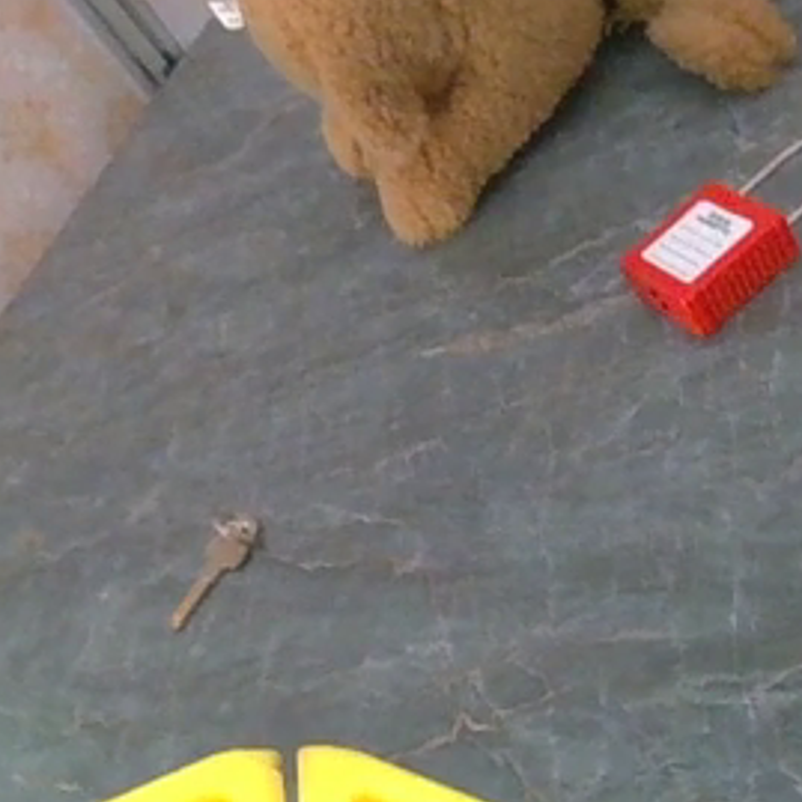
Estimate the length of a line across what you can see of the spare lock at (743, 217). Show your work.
Real size ≈ 3.9 cm
Edges: (713, 184), (787, 266)
Size in pixels = sqrt((787 - 713)^2 + (266 - 184)^2) = 110 px
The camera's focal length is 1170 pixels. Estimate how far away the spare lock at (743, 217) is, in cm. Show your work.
Distance from the camera = focal length * real size / size in pixels = 1170 * 3.9 / 110 = 41.5 cm
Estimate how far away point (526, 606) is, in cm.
37.0
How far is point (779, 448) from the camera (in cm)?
35.3
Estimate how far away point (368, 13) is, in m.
0.454
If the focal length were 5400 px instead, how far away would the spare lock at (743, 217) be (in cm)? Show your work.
Distance from the camera = focal length * real size / size in pixels = 5400 * 3.9 / 110 = 191.5 cm
